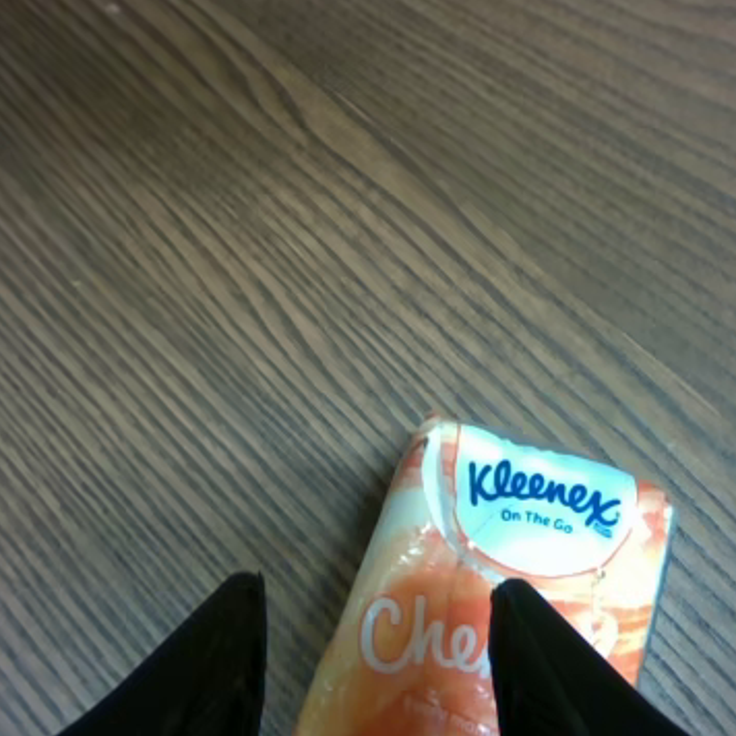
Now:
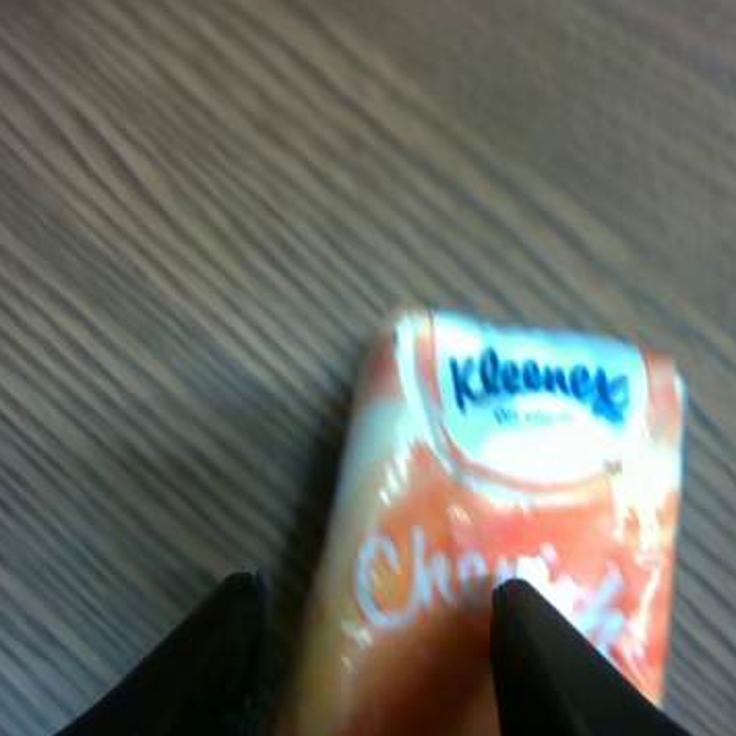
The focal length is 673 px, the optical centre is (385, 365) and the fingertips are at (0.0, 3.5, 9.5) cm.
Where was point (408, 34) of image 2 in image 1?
[530, 218]
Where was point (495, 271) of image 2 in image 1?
[598, 430]
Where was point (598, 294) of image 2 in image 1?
[694, 457]
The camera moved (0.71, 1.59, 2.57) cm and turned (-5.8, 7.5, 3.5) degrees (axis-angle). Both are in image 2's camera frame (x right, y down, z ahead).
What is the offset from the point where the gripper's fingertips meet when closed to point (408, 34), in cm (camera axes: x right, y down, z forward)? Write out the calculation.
In image 1: (530, 218)
Lens distortion: small
Corrected for the turn = (530, 218) rotated by (5.8, -7.5, -3.5) degrees = (431, 142)
Shift in y = 142 - 34 = 108 px
Pixels from centre = 142 - 365 = -223 px
Depth = (focal length * move down - pixels from centre * move ahead) / shift = (673 * 1.59 - (-223) * 2.57) / 108 = (1070.07 - (-573.11)) / 108 = 1643.18 / 108 = 15.2 cm
Right of the camera = (x - centre x) * depth / focal length = (408 - 385) * 15.2 / 673 = 0.5 cm
Down from the camera = (y - centre y) * depth / focal length = (34 - 365) * 15.2 / 673 = -7.5 cm
Offset = (right, down, depth) - fingertips = (0.5, -7.5, 15.2) - (0.0, 3.5, 9.5) = (0.5, -11.0, 5.7) cm
Between the fingers? no
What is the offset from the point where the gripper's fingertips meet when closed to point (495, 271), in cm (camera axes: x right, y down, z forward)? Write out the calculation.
In image 1: (598, 430)
Lens distortion: small
Corrected for the turn = (598, 430) rotated by (5.8, -7.5, -3.5) degrees = (505, 351)
Shift in y = 351 - 271 = 80 px
Pixels from centre = 351 - 365 = -14 px
Depth = (focal length * move down - pixels from centre * move ahead) / shift = (673 * 1.59 - (-14) * 2.57) / 80 = (1070.07 - (-35.98)) / 80 = 1106.05 / 80 = 13.8 cm
Right of the camera = (x - centre x) * depth / focal length = (495 - 385) * 13.8 / 673 = 2.3 cm
Down from the camera = (y - centre y) * depth / focal length = (271 - 365) * 13.8 / 673 = -1.9 cm
Offset = (right, down, depth) - fingertips = (2.3, -1.9, 13.8) - (0.0, 3.5, 9.5) = (2.3, -5.4, 4.3) cm
Between the fingers? no
